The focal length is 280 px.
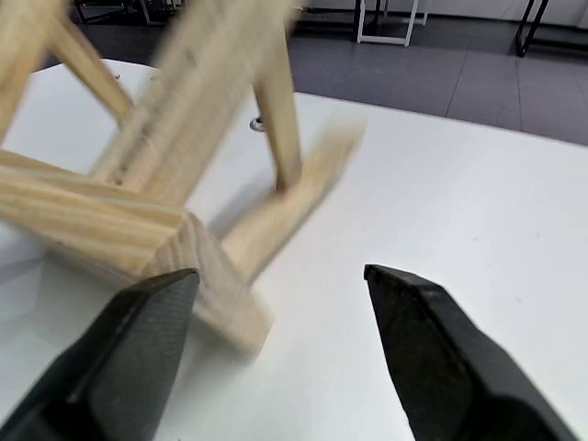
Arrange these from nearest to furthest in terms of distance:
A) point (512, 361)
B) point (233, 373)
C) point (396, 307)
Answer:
point (512, 361) → point (396, 307) → point (233, 373)

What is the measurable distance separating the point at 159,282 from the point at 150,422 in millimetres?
34

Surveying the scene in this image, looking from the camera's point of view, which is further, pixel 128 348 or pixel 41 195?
pixel 41 195

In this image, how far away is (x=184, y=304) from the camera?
0.282 feet

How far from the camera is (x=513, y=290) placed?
0.216 m

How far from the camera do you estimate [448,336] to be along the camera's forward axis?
5.8 centimetres

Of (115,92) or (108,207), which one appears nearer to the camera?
(108,207)

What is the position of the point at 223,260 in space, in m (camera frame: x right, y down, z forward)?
(-0.032, 0.010, 0.131)

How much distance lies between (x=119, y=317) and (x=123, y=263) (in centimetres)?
3.7

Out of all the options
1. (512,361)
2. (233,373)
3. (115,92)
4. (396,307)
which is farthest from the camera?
(115,92)

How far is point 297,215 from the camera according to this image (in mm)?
261

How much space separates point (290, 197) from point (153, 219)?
175mm

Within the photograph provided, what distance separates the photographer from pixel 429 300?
0.067m

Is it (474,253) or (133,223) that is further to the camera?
(474,253)

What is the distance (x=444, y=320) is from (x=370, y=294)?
0.038 metres

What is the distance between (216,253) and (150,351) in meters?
0.059

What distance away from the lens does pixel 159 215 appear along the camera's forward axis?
102 mm

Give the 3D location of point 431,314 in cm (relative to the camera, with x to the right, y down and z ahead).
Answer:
(3.2, 1.7, 6.3)

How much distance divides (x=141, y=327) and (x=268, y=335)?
14.2 cm

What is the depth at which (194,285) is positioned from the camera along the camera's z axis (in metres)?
0.092

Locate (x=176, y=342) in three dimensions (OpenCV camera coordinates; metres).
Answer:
(-0.034, 0.030, 0.082)

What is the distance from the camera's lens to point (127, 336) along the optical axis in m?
0.059

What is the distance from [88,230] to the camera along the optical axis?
10.3cm
